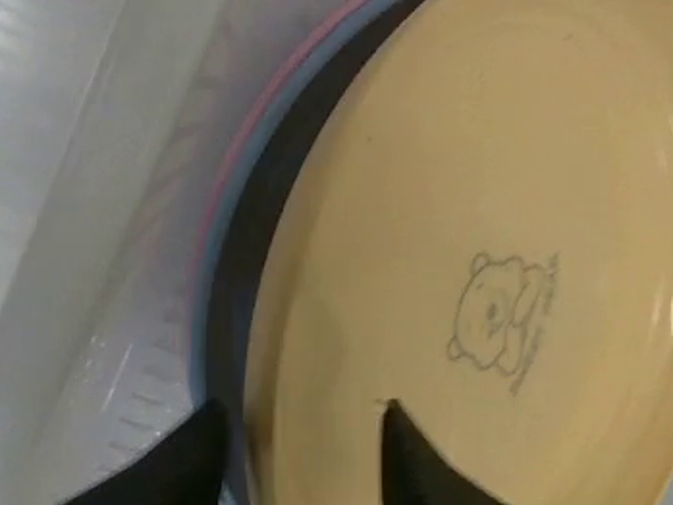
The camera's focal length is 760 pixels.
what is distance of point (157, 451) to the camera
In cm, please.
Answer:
About 11cm from the camera.
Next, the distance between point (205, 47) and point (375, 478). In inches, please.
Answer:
Roughly 5in in a straight line.
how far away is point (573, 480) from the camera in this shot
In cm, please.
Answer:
Roughly 24cm from the viewpoint.
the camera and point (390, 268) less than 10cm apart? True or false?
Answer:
False
